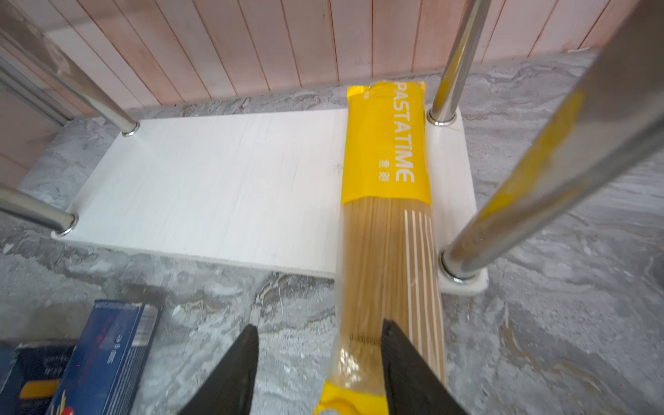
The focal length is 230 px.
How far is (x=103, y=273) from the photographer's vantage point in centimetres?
33.8

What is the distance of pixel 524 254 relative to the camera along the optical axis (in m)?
0.24

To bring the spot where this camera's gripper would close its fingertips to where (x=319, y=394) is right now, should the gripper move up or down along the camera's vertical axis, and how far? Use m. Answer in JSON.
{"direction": "down", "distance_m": 0.121}

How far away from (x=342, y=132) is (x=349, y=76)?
231 mm

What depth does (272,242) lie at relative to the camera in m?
0.23

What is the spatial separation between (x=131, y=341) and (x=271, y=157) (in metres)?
0.24

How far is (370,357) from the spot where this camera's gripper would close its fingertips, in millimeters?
79

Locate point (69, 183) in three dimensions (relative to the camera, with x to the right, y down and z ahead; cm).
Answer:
(-48.4, -3.7, 45.5)

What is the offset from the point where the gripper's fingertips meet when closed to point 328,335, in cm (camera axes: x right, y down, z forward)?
(1.4, 8.0, 14.9)

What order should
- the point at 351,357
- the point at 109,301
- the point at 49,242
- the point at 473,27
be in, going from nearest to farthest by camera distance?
the point at 351,357 < the point at 473,27 < the point at 109,301 < the point at 49,242

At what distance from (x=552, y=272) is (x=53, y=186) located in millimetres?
799

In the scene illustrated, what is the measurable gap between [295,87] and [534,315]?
48.6 centimetres

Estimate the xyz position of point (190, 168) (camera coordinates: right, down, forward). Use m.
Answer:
(-0.166, -0.044, 0.307)

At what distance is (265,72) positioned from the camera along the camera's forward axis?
1.519ft

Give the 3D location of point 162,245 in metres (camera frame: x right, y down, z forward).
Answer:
(-0.171, 0.044, 0.258)

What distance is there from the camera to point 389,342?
85mm

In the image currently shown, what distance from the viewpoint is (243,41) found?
1.378 feet

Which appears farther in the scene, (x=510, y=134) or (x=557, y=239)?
(x=510, y=134)

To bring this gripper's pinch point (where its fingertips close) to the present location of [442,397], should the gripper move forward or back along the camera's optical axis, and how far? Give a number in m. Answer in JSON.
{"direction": "back", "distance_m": 0.035}

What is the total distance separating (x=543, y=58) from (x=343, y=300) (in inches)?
19.14

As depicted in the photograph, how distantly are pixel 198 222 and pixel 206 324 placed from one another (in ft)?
0.37

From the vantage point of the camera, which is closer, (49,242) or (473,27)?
(473,27)

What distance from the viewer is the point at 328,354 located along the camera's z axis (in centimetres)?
23.5

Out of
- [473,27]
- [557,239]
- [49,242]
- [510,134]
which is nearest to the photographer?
[473,27]

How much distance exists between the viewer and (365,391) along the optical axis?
14.6 cm

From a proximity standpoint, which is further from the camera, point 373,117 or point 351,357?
point 373,117

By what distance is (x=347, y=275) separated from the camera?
178 millimetres
